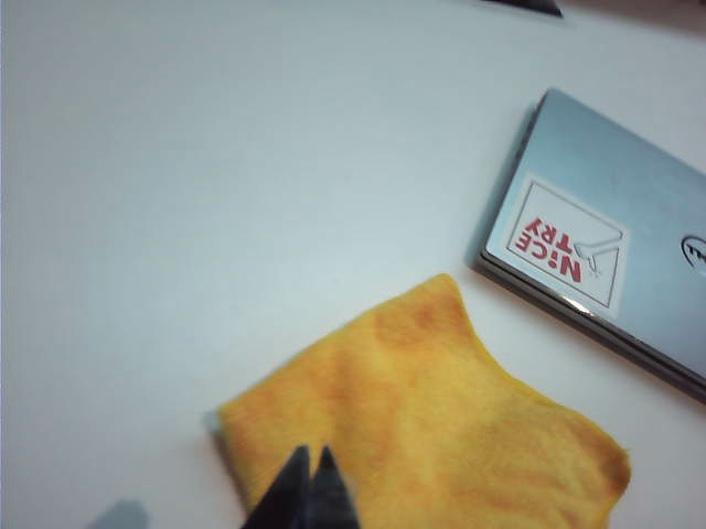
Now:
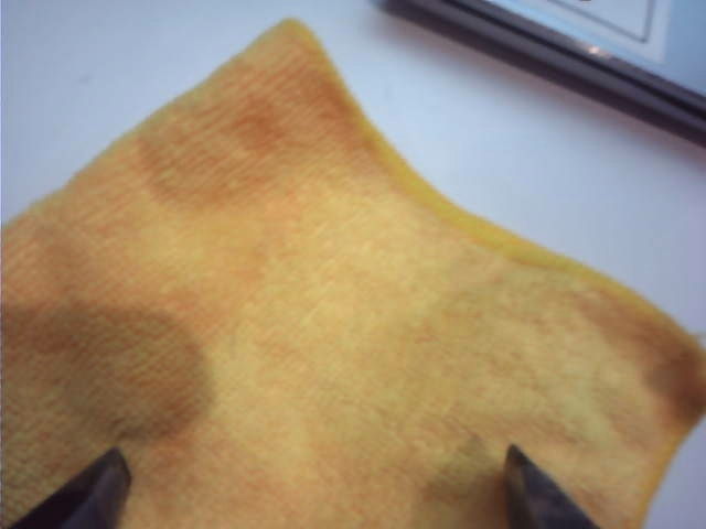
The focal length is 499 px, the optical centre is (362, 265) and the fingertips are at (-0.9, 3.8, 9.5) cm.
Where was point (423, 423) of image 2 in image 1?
[491, 469]
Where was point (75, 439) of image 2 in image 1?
[337, 442]
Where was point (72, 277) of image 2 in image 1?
[345, 366]
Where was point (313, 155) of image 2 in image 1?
[443, 334]
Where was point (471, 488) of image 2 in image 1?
[514, 502]
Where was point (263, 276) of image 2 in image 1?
[416, 386]
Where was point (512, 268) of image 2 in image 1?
[535, 405]
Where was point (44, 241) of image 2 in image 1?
[336, 349]
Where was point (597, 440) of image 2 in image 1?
[575, 490]
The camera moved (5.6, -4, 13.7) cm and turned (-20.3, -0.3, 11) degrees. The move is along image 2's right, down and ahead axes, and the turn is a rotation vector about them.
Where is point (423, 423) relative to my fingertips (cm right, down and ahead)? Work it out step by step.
Match in image 1: (491, 469)
Lens distortion: small
Without the rotation = (491, 469) rotated by (20.3, 0.3, -11) degrees = (503, 257)
Disparity in y = 257 - 423 = -166 px
Pixels from centre = 257 - 265 = -8 px
Depth = (focal length · move down - pixels from centre · move ahead) / disparity = (499 · (-4) - (-8) · 13.7) / (-166) = (-1996 - (-109.6)) / (-166) = -1886.4 / (-166) = 11.4 cm
Right of the camera = (x - centre x) · depth / focal length = (423 - 362) · 11.4 / 499 = 1.4 cm
Down from the camera = (y - centre y) · depth / focal length = (423 - 265) · 11.4 / 499 = 3.6 cm
From the fingertips = (right, down, depth) - fingertips = (1.4, 3.6, 11.4) - (-0.9, 3.8, 9.5) = (2.3, -0.2, 1.9) cm
Would closing now pinch that exact spot? no
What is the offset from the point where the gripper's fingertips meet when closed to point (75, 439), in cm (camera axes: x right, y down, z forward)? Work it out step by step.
Match in image 1: (337, 442)
Lens distortion: small
Without the rotation = (337, 442) rotated by (20.3, 0.3, -11) degrees = (357, 260)
Disparity in x = 357 - 75 = 282 px
Pixels from centre = 357 - 362 = -5 px
Depth = (focal length · move right - pixels from centre · move ahead) / disparity = (499 · 5.6 - (-5) · 13.7) / 282 = (2794.4 - (-68.5)) / 282 = 2862.9 / 282 = 10.2 cm
Right of the camera = (x - centre x) · depth / focal length = (75 - 362) · 10.2 / 499 = -5.9 cm
Down from the camera = (y - centre y) · depth / focal length = (439 - 265) · 10.2 / 499 = 3.6 cm
From the fingertips = (right, down, depth) - fingertips = (-5.9, 3.6, 10.2) - (-0.9, 3.8, 9.5) = (-5.0, -0.2, 0.7) cm
Would closing now pinch that exact spot? maybe
